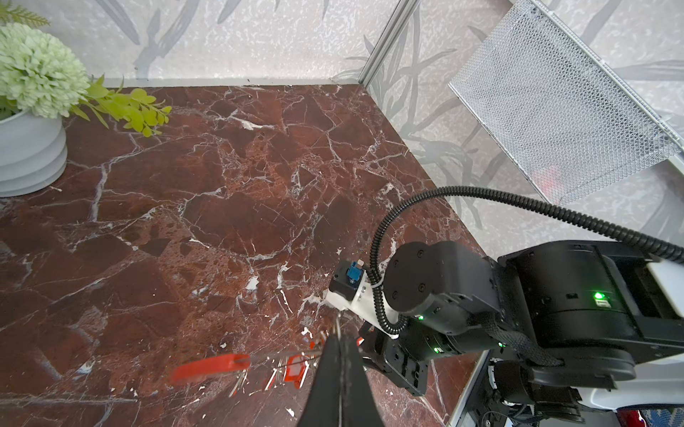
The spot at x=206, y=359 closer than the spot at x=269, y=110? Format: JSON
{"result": true}
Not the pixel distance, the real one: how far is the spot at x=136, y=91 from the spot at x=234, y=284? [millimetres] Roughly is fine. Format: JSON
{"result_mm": 242}
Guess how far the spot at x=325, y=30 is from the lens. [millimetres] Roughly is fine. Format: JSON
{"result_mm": 588}
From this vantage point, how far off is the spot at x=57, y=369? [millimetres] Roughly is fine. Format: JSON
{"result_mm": 231}
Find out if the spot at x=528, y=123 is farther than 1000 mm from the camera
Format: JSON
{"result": false}
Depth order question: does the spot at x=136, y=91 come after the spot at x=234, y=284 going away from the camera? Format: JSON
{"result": false}
